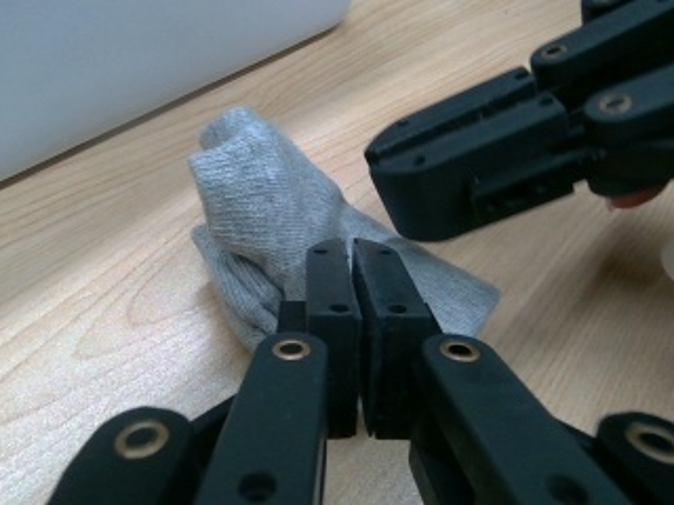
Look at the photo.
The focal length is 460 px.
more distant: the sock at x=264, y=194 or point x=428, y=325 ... the sock at x=264, y=194
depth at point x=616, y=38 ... 100 millimeters
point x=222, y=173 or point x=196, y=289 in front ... point x=222, y=173
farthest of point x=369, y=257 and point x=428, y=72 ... point x=428, y=72
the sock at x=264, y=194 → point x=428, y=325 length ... 44 millimeters
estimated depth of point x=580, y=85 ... 106 millimeters
